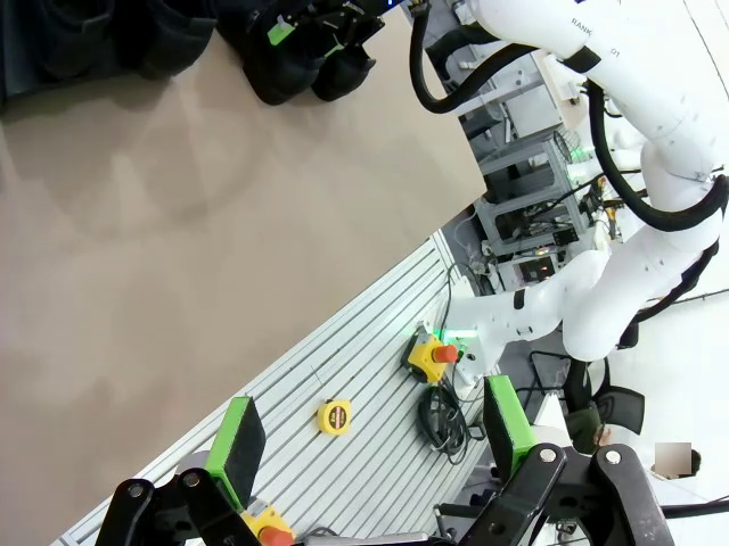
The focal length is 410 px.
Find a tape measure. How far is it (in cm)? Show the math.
Location: (335, 414)
Opposite edges: (333, 400), (333, 435)
Apparent size = 435 − 400 = 35 px
Physical size ≈ 5.9 cm
Distance = focal length × physical size / apparent size = 410 × 5.9 / 35 = 69.1 cm
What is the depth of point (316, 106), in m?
0.603
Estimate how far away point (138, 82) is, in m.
0.395
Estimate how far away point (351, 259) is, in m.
0.600
